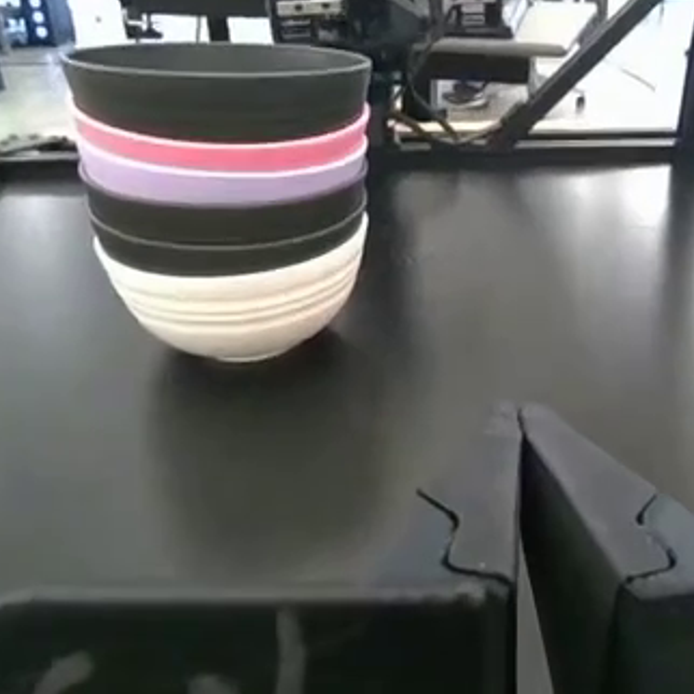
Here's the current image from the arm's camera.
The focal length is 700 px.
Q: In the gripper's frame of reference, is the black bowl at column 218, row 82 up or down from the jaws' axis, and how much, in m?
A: 0.049 m up
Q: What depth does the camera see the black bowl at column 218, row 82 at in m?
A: 0.298 m
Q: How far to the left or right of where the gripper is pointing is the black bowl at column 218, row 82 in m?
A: 0.112 m left
